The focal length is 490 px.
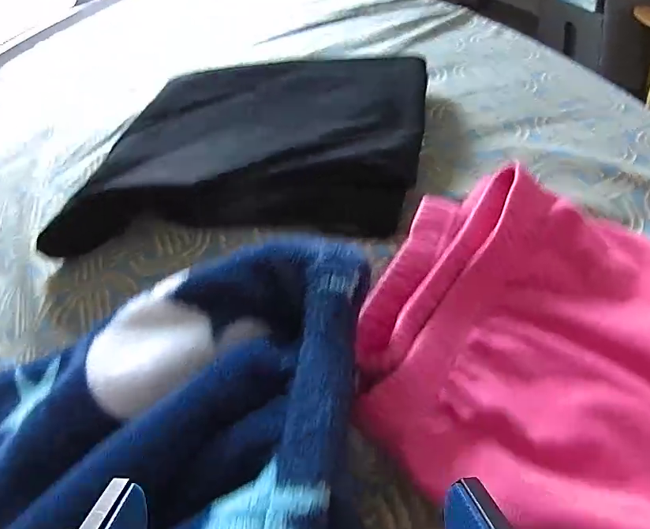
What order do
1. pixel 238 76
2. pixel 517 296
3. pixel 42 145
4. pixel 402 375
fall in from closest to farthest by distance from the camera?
pixel 402 375, pixel 517 296, pixel 238 76, pixel 42 145

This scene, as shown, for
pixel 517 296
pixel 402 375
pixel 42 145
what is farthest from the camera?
pixel 42 145

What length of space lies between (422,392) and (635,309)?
11.5 cm

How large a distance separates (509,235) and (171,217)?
20.8cm

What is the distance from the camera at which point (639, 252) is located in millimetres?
214

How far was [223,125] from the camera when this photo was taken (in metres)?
0.371

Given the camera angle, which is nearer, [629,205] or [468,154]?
[629,205]

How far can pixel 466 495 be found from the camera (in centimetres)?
9.4

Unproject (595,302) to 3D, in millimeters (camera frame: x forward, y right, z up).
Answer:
(202, 126, -13)

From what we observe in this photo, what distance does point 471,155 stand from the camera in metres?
0.328

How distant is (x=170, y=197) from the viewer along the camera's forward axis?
300 millimetres

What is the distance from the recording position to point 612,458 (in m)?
0.149

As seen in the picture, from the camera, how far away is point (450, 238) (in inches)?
8.84

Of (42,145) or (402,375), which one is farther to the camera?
(42,145)

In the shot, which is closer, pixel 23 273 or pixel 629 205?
pixel 629 205

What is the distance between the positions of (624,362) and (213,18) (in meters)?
0.784

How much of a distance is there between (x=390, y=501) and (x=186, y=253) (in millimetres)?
199

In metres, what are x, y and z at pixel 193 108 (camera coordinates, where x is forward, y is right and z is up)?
(0.411, -0.113, 0.142)

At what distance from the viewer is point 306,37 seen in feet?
1.849

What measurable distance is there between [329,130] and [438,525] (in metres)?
0.254

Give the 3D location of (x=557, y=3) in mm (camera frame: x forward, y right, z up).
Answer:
(1443, 832, 980)

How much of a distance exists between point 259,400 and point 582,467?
0.124 metres

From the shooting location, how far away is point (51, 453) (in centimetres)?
16.9
